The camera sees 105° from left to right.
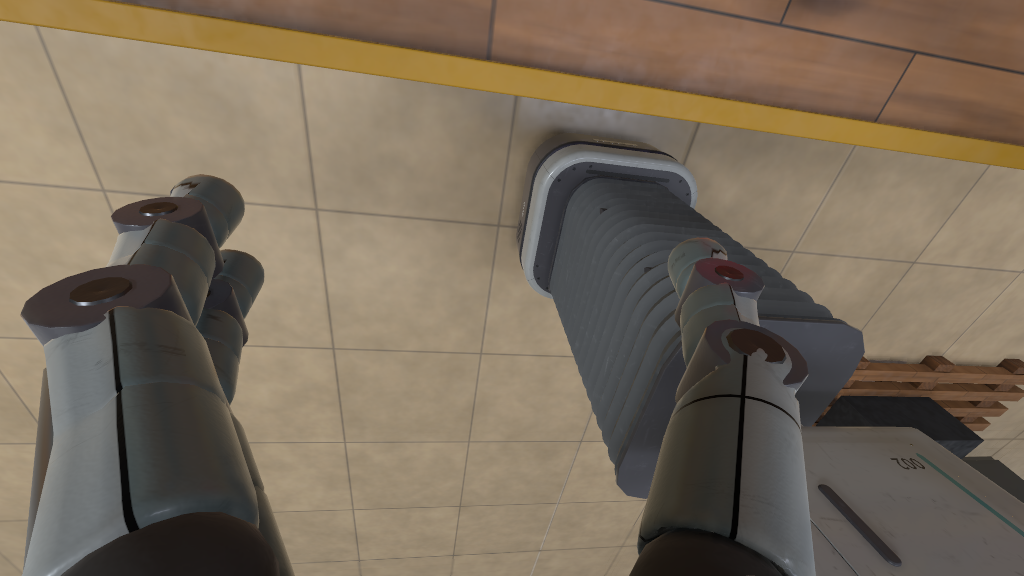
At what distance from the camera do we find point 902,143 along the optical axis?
0.453 metres

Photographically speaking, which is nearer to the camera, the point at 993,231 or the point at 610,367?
the point at 610,367

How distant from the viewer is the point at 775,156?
1378 mm

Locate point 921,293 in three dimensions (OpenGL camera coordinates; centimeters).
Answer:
(186.1, -2.5, -181.6)

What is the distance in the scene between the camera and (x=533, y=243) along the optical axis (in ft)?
3.847

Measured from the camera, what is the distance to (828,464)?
450 millimetres

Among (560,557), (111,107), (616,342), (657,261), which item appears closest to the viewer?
(657,261)

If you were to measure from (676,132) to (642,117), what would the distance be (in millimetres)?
132

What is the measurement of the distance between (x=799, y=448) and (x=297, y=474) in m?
2.448

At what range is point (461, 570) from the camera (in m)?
2.802

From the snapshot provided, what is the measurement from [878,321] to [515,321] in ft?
5.683

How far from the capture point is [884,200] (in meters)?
1.524

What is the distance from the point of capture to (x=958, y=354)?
209.0cm

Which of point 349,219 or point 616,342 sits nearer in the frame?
point 616,342

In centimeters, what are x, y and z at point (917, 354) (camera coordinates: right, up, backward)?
(208.3, -34.2, -205.3)

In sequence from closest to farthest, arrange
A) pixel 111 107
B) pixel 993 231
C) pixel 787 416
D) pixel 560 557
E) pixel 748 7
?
pixel 787 416 → pixel 748 7 → pixel 111 107 → pixel 993 231 → pixel 560 557

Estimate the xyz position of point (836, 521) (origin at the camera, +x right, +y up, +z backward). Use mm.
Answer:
(310, -223, -381)

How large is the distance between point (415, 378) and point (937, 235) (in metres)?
2.263

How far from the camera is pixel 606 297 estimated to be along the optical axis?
0.796 meters

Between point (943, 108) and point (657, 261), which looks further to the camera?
point (657, 261)

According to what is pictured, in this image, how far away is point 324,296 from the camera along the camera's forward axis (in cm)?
148.2

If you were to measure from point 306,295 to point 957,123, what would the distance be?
5.388ft

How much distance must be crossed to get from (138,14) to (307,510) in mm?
2521
